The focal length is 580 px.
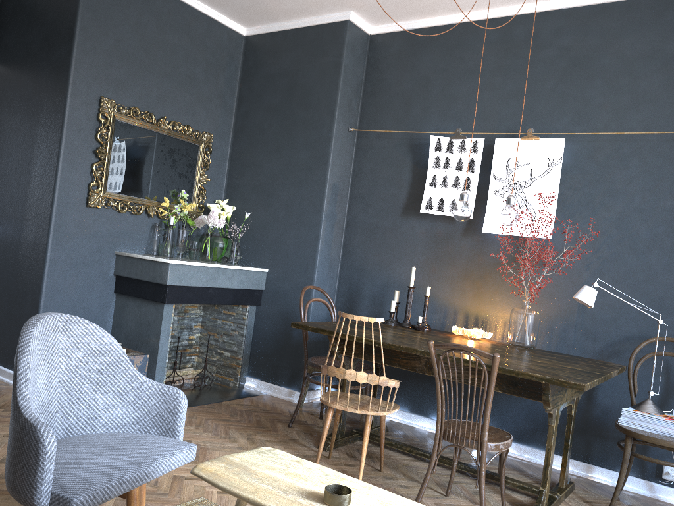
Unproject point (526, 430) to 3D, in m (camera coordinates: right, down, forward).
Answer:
(1.23, 1.09, 3.78)

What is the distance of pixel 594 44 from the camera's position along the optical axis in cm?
372

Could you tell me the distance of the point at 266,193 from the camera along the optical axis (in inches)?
189

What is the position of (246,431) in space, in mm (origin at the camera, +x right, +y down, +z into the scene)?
(-553, 1035, 3568)

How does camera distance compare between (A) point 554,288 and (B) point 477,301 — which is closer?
(A) point 554,288

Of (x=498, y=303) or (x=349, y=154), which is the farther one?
(x=349, y=154)

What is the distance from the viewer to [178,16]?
4498 millimetres

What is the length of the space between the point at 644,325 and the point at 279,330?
2.56m

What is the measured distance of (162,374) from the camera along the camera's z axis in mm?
4041

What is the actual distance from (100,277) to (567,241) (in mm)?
3214

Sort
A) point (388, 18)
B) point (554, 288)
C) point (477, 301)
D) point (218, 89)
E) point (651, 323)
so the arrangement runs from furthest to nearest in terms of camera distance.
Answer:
point (218, 89) > point (388, 18) > point (477, 301) > point (554, 288) > point (651, 323)

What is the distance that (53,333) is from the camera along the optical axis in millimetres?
1890

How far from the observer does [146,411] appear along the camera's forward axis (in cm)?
209

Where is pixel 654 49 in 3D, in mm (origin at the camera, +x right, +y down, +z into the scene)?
(1917, -1286, 3522)

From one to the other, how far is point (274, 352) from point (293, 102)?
2011 millimetres

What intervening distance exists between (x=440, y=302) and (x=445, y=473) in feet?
4.20

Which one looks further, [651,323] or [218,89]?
[218,89]

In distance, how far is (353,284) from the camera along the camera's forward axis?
182 inches

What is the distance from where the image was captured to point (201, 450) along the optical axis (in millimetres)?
3136

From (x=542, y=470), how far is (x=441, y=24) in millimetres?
3165

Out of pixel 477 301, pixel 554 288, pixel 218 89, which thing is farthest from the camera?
pixel 218 89

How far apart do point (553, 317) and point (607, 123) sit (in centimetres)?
126

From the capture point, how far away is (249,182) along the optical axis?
16.2 ft
